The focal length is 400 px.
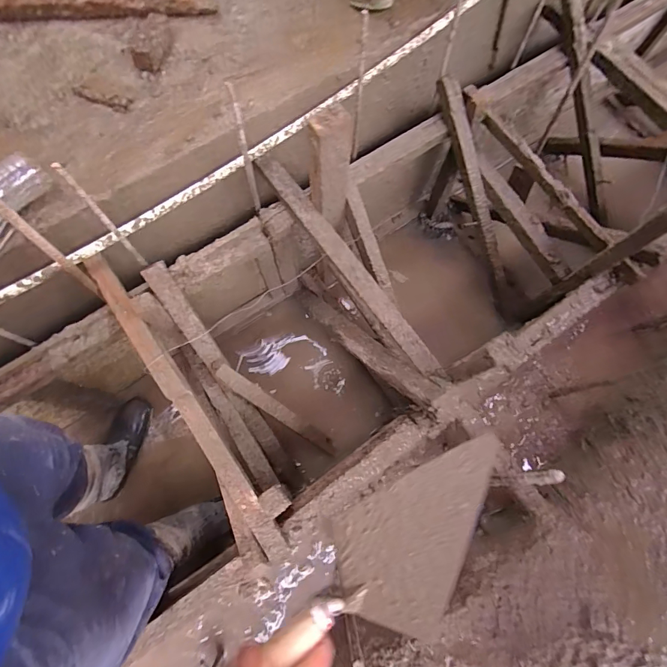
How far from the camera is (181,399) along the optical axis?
0.805 m

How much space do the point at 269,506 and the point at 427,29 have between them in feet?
3.783

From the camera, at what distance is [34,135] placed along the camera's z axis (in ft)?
2.732

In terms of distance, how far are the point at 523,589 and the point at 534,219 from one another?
87.8 centimetres

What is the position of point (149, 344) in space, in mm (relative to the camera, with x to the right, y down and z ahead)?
(-367, 22, 796)

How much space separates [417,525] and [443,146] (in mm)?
1105

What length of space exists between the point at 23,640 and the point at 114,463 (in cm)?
73.0

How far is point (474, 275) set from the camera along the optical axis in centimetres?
131.2

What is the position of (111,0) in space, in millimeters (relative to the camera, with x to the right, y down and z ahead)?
(-484, -727, 872)

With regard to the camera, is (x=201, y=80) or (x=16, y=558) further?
(x=201, y=80)

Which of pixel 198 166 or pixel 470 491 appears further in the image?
pixel 198 166

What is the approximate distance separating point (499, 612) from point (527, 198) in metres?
1.199

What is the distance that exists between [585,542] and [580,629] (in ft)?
0.445

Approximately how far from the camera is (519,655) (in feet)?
2.155

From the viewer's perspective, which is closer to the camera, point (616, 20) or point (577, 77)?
point (577, 77)

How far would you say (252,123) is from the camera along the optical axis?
89.9 centimetres

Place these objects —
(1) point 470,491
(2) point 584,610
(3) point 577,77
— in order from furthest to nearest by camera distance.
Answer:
(3) point 577,77
(2) point 584,610
(1) point 470,491

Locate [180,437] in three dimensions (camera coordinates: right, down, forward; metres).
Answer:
(-0.478, 0.325, 1.247)

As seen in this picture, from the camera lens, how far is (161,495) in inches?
44.74

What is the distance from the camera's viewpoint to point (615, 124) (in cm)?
162.6

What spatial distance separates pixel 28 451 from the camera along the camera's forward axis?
61.4 cm

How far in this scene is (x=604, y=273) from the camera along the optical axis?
0.926 m

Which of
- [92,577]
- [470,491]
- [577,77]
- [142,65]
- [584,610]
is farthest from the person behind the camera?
[577,77]
